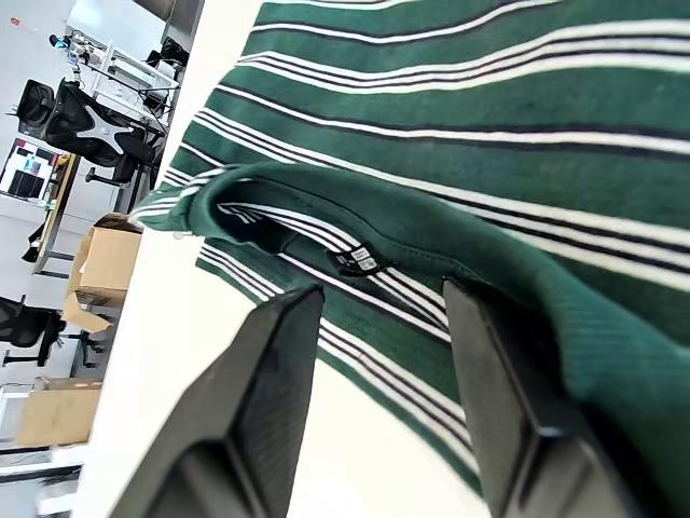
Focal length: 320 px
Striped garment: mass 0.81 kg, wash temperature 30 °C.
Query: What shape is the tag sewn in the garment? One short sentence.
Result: The tag is roughly rectangular.
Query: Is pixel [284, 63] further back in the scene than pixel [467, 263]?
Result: Yes
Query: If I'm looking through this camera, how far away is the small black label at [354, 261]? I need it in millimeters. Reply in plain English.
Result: It's about 132 millimeters away.
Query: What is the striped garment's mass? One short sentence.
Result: The striped garment's mass is 0.81 kg.
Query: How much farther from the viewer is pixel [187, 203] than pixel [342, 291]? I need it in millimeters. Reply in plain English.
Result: 34 millimeters behind.
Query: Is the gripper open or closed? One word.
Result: Open
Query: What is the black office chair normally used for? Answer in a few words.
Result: Sitting at a desk
